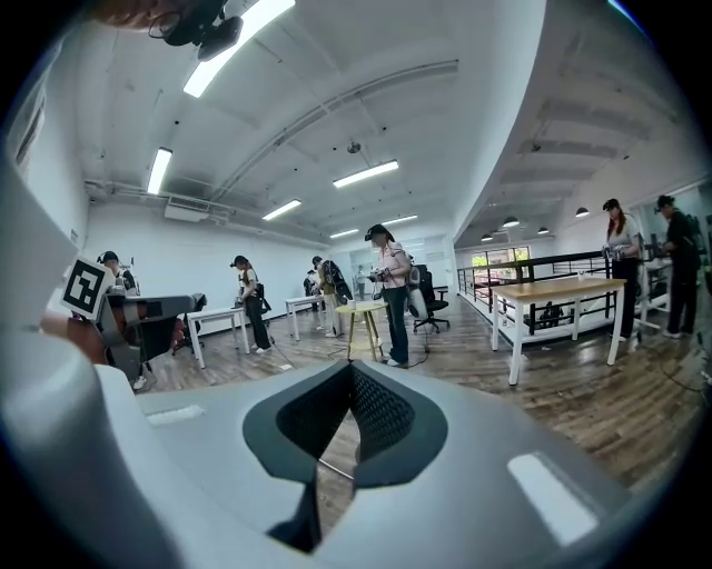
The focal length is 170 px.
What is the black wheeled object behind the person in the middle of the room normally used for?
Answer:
Sitting on
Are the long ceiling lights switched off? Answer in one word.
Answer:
No
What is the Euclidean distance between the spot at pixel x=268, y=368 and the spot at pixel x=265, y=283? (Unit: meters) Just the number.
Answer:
3.57
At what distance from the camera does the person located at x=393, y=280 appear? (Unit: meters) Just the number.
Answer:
1.69
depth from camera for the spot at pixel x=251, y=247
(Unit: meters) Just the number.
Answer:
4.51
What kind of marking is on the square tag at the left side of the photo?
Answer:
It has a blocky black-and-white pattern, like a fiducial marker.
